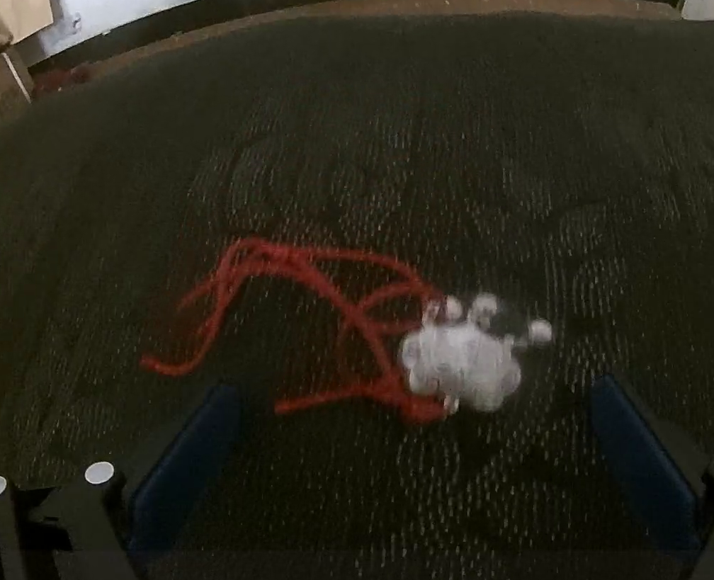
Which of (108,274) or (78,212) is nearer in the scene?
(108,274)

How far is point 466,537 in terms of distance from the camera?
98 millimetres

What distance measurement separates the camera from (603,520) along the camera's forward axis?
9.2 centimetres

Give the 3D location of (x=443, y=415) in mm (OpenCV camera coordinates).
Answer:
(23, 35, 115)

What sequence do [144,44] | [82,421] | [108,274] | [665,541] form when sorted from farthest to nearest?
1. [144,44]
2. [108,274]
3. [82,421]
4. [665,541]

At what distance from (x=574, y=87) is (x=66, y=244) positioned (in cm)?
25.3

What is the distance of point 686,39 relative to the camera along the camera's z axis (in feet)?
0.669

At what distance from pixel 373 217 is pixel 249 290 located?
0.050 m

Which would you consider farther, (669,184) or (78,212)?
(78,212)

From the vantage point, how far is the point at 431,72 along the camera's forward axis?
0.626 ft

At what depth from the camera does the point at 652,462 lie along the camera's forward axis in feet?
0.238

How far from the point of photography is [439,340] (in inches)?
4.88

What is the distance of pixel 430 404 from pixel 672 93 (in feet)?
0.692

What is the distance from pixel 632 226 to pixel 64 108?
0.337m

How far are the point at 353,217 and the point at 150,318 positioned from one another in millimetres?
81

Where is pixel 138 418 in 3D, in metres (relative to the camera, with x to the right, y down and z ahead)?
(-0.071, 0.042, 0.123)

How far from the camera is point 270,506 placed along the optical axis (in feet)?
0.353

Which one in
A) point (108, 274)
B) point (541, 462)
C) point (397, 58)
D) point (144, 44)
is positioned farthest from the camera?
point (144, 44)

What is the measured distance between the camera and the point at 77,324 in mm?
143

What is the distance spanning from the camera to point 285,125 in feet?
0.594

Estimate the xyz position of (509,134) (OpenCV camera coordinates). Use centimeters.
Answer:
(6.3, -6.5, 16.4)

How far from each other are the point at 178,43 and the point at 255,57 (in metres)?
1.273

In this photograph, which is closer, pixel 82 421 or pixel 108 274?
pixel 82 421
